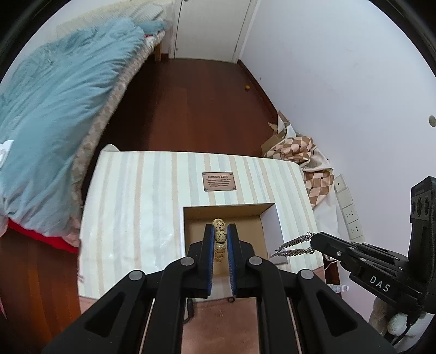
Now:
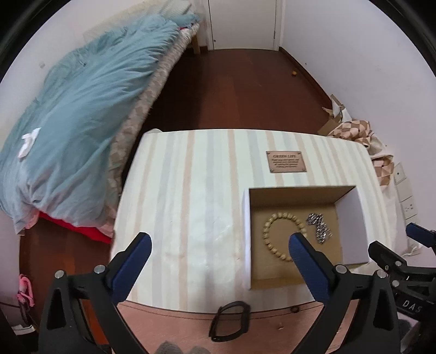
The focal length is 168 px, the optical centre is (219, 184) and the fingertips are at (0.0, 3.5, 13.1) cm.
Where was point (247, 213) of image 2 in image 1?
[182, 226]
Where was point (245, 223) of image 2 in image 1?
[181, 233]
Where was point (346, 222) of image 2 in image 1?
[269, 231]
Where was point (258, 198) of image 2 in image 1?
[192, 213]
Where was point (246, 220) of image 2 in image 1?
[181, 231]
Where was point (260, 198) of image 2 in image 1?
[193, 213]
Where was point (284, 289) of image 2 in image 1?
[219, 283]
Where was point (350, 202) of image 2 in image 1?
[271, 216]
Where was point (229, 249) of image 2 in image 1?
[172, 252]
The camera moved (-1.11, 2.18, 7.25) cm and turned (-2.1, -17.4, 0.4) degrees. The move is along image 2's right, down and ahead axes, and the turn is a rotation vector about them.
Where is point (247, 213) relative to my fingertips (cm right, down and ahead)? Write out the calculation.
In image 1: (182, 226)
Lens distortion: too large to triangulate
Estimated depth ~ 18.6 cm
Right of the camera ~ 3.3 cm
Down from the camera ~ 3.3 cm
Offset = (right, down, depth) - fingertips = (3.3, 3.3, 18.6) - (0.0, 3.5, 13.1) = (3.3, -0.2, 5.5) cm
Is that point where the fingertips would close? no
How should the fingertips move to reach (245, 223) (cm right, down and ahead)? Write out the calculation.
In image 1: (181, 233)
Lens distortion: too large to triangulate
Estimated depth ~ 18.3 cm
Right of the camera ~ 3.0 cm
Down from the camera ~ 4.3 cm
Offset = (right, down, depth) - fingertips = (3.0, 4.3, 18.3) - (0.0, 3.5, 13.1) = (3.0, 0.8, 5.2) cm
Is that point where the fingertips would close? no
